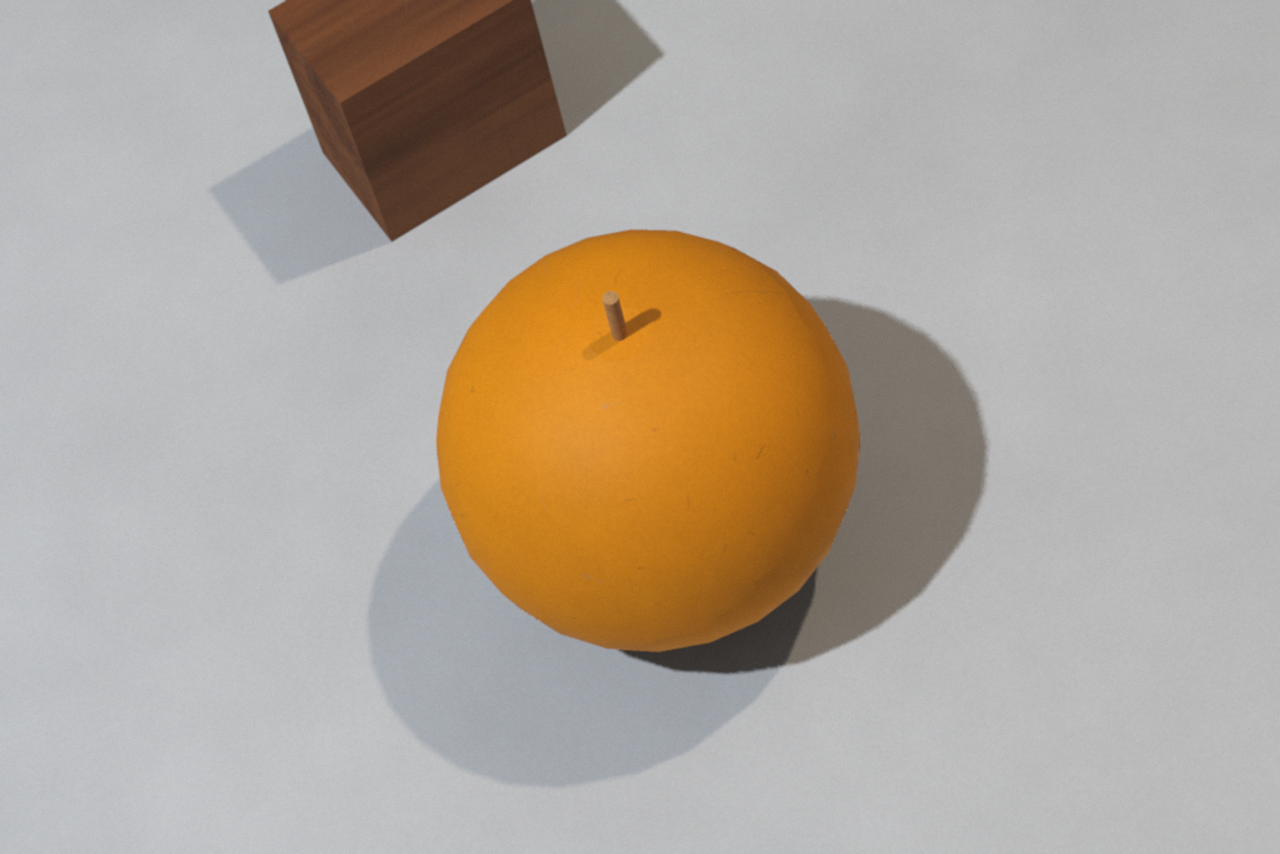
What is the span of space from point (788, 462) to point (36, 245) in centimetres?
18.0

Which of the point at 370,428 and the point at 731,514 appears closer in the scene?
the point at 731,514

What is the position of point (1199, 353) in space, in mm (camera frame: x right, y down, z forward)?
(98, -13, 504)

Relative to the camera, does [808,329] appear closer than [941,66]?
Yes

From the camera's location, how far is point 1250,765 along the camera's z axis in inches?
18.20

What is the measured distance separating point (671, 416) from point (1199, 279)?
122mm

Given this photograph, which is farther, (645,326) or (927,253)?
(927,253)

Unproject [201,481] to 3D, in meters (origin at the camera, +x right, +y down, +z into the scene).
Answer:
(-0.080, 0.010, 0.519)

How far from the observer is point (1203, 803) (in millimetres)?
460

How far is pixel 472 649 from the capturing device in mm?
493

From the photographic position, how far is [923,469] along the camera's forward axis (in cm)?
49.9

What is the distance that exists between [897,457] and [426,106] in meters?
0.107

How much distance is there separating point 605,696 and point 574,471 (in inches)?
2.33

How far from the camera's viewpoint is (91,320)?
542 millimetres

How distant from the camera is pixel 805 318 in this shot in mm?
459

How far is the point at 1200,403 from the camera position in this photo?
499 mm

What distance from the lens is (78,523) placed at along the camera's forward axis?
20.40 inches

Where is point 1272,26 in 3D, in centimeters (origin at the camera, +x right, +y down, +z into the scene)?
(11.9, -7.5, 53.9)

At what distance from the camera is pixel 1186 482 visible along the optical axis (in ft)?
1.611

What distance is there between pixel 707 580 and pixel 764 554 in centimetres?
1.0
